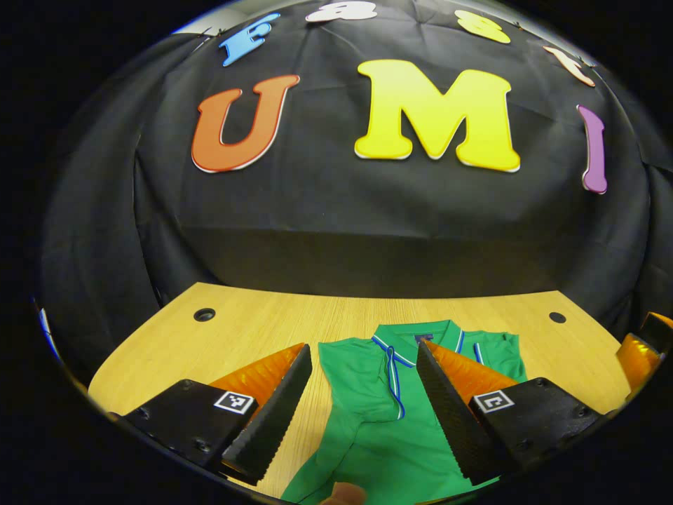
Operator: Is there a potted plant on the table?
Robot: No, there is no potted plant on the table.
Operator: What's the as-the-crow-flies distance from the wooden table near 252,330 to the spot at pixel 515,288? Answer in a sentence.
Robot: It's about 61.2 cm.
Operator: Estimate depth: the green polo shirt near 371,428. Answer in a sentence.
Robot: I'd estimate 18.4 cm.
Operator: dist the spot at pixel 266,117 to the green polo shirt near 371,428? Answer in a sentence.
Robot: I get 64.1 cm.
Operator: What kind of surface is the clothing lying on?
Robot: It is lying on a light wooden tabletop.
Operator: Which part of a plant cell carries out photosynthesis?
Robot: The chloroplast.
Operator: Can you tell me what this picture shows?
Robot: A gripper with two black jaws is held over a green garment with blue and white trim on a light wooden table, with colourful letters on a black cloth behind it.
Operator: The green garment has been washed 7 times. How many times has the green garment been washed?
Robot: 7 times.
